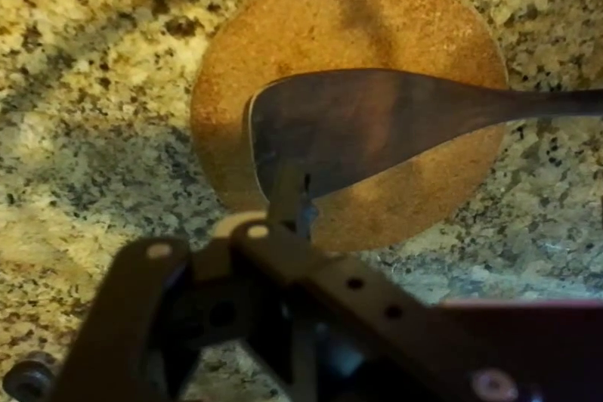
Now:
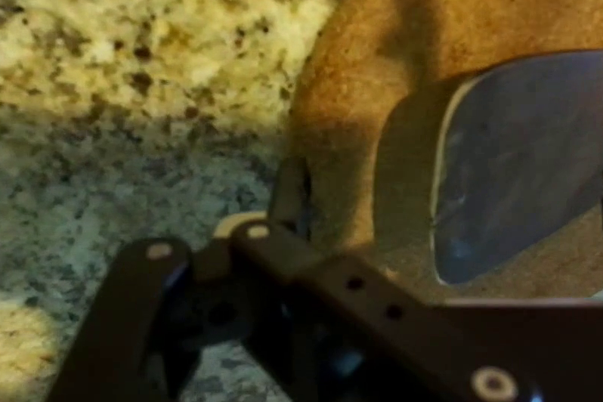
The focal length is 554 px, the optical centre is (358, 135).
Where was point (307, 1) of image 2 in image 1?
[194, 39]
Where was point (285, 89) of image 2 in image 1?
[187, 87]
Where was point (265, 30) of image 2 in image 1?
[171, 55]
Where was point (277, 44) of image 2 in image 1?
[179, 62]
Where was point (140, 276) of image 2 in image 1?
on the gripper
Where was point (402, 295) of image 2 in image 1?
on the gripper
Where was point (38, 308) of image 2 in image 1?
[56, 207]
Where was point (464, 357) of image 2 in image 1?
on the gripper
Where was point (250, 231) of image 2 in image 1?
on the gripper
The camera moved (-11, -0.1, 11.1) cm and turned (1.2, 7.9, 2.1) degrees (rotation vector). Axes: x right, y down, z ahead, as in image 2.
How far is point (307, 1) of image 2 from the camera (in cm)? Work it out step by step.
Same point in image 1: (194, 39)
Lens distortion: small
With the camera's turn undone = (194, 39) rotated by (-1.2, -7.9, -2.1) degrees = (104, 54)
Shift in x = 104 - 307 = -203 px
Pixels from centre = 104 - 358 = -254 px
Depth = (focal length · move right - pixels from centre · move ahead) / shift = (554 · (-11) - (-254) · 11.1) / (-203) = (-6094 - (-2819.4)) / (-203) = -3274.6 / (-203) = 16.1 cm
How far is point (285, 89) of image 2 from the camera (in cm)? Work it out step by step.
Same point in image 1: (187, 87)
Lens distortion: small
With the camera's turn undone = (187, 87) rotated by (-1.2, -7.9, -2.1) degrees = (98, 104)
Shift in x = 98 - 285 = -187 px
Pixels from centre = 98 - 358 = -260 px
Depth = (focal length · move right - pixels from centre · move ahead) / shift = (554 · (-11) - (-260) · 11.1) / (-187) = (-6094 - (-2886)) / (-187) = -3208 / (-187) = 17.2 cm
